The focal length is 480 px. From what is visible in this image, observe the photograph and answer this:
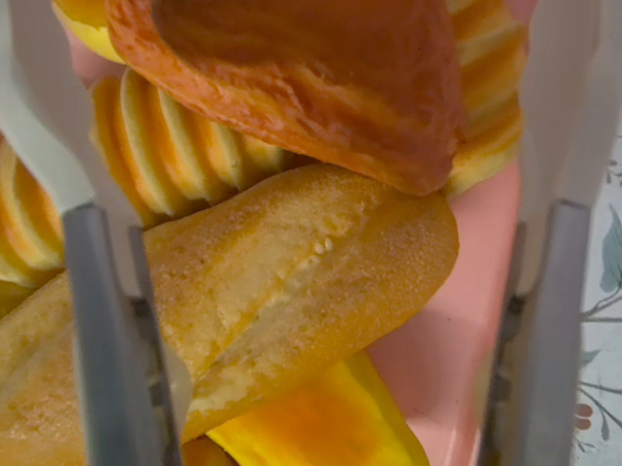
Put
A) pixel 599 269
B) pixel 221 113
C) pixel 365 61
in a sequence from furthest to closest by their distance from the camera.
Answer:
pixel 599 269, pixel 221 113, pixel 365 61

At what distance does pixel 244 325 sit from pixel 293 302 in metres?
0.016

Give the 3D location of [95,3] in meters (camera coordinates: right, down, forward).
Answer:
(-0.072, -0.072, 0.157)

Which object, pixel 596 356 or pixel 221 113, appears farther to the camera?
pixel 596 356

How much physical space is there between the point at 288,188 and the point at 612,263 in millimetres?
138

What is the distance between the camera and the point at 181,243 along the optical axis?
6.26 inches

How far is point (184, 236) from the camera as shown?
6.36 inches

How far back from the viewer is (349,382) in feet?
0.602

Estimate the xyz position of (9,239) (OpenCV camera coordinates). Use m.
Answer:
(-0.114, 0.001, 0.189)

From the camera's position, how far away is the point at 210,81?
0.449 ft

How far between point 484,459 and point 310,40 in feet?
0.301

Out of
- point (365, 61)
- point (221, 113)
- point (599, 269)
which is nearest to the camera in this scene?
point (365, 61)

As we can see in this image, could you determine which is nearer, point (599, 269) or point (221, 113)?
point (221, 113)

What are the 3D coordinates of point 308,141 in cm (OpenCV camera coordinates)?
(0.0, -2.6, 14.0)

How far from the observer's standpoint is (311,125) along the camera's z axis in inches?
5.18

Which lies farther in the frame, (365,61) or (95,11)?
(95,11)

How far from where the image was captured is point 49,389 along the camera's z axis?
15.2 cm

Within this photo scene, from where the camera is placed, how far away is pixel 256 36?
0.116 m

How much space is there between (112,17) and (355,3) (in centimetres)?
7.1

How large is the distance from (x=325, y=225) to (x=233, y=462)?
0.129 metres

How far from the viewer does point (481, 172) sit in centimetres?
16.7

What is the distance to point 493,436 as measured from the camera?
67mm
